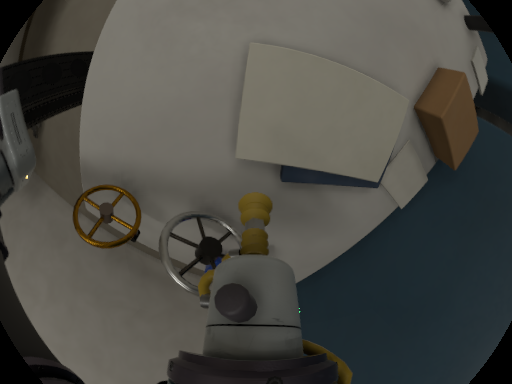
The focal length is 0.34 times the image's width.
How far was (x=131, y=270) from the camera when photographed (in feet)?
5.365

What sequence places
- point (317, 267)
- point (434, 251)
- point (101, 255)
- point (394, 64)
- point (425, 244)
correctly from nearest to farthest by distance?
point (394, 64) < point (434, 251) < point (425, 244) < point (317, 267) < point (101, 255)

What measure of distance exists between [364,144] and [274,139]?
0.193m

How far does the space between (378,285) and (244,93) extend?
68.7 centimetres

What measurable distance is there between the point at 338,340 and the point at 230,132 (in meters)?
0.774

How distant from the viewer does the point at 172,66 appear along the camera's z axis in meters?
0.247

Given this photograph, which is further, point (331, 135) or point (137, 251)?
point (137, 251)

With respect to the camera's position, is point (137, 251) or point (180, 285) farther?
point (137, 251)

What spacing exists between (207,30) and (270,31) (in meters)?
0.116

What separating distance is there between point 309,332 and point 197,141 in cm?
83.3

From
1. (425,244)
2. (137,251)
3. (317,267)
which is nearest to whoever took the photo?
(425,244)

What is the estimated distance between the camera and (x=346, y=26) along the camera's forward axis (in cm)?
19.0

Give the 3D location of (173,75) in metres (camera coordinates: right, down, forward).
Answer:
(-0.162, -0.229, 0.258)

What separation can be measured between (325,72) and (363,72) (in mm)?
109

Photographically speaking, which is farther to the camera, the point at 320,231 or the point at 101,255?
the point at 101,255

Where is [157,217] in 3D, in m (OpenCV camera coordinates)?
(-0.310, 0.080, 0.479)

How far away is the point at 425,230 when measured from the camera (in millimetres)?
361

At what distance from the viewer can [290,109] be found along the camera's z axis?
27.3 centimetres

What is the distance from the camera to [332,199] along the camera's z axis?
432mm

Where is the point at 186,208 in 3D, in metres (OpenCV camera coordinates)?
(-0.194, 0.046, 0.454)

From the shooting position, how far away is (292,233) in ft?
1.668

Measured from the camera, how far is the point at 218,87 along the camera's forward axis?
280 mm

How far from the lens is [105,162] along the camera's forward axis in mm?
362
